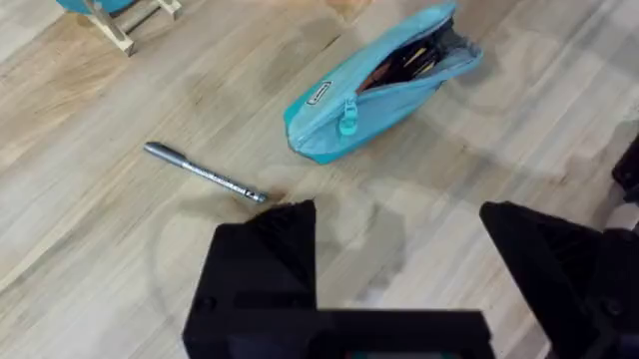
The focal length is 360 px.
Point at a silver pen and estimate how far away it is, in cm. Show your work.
Pixel: (204, 172)
Edge pixels: (145, 143), (266, 200)
Size in the image = √((266 - 145)² + (200 - 143)²) = 134 px
True size ≈ 14.3 cm
Distance = focal length × true size / size in the image = 360 × 14.3 / 134 = 38.4 cm
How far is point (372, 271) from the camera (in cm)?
41.7
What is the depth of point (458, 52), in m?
0.407
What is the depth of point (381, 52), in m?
0.356
